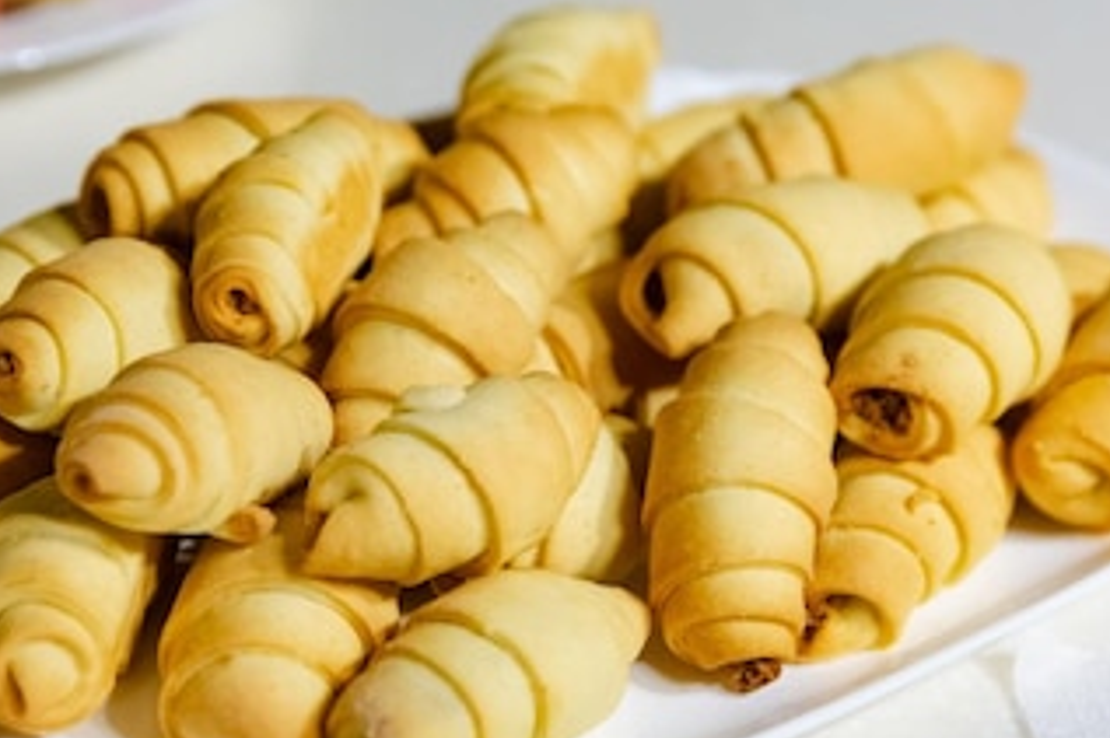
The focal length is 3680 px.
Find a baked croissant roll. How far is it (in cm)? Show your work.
Position in the image: (740, 498)
Endpoints: (719, 673), (765, 316)
Size in the image = √((765 - 719)² + (673 - 316)²) = 360 px
Actual size ≈ 7.2 cm
Distance from the camera = focal length · actual size / size in the image = 3680 · 7.2 / 360 = 73.6 cm
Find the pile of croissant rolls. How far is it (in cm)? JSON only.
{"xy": [502, 414], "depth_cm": 72.8}
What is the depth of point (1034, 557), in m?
0.798
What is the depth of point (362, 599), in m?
0.718
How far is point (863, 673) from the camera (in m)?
0.752
